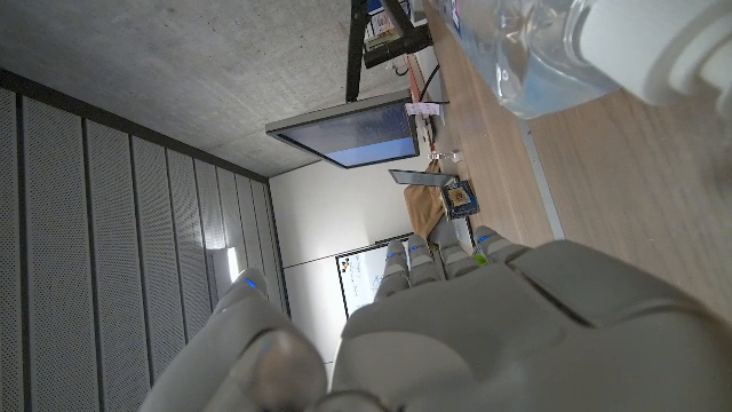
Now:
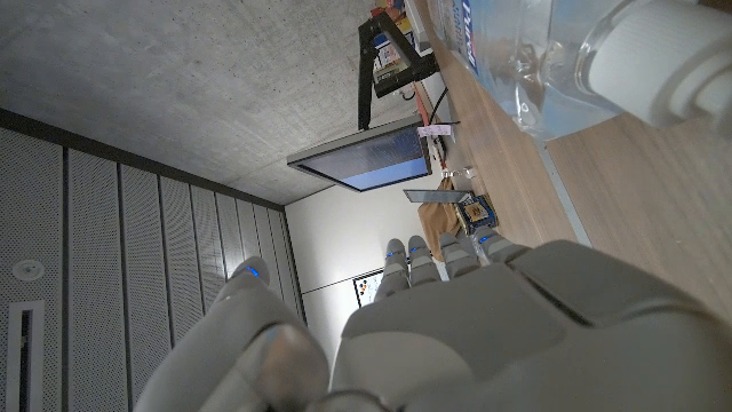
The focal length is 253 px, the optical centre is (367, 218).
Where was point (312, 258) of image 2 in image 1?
[296, 233]
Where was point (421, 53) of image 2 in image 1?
[415, 23]
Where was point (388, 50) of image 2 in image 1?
[381, 18]
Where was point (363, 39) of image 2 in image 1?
[355, 2]
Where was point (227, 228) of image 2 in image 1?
[206, 200]
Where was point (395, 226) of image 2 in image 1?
[380, 207]
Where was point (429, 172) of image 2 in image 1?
[416, 153]
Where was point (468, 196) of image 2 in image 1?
[453, 180]
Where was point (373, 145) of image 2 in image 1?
[359, 120]
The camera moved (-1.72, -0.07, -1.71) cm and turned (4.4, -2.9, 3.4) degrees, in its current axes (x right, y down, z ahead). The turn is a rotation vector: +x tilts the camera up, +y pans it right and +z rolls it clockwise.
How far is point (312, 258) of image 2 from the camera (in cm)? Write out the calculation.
In image 1: (296, 233)
Lens distortion: small
With the camera's turn undone = (296, 233) rotated by (-4.4, 2.9, -3.4) degrees = (311, 256)
Shift in y = 256 - 258 = -2 px, too small to triangulate
Estimated depth ~ 257.3 cm
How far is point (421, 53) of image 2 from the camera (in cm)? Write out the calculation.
In image 1: (415, 23)
Lens distortion: small, but non-square pixels can throw off triangulation
Estimated depth ~ 72.9 cm
